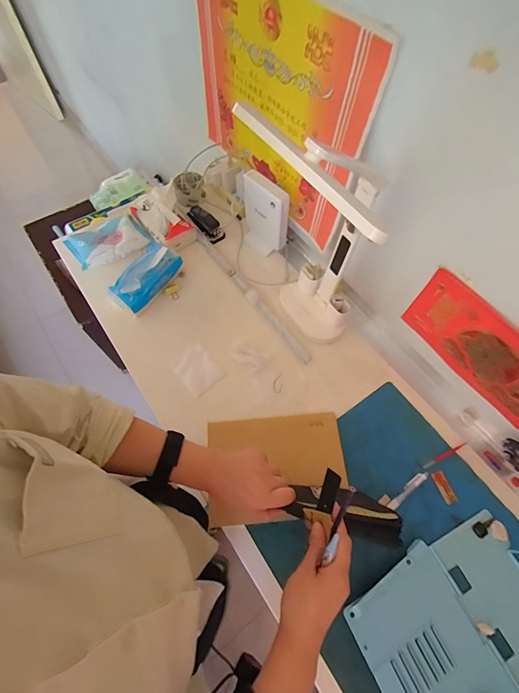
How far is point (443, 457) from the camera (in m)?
0.608
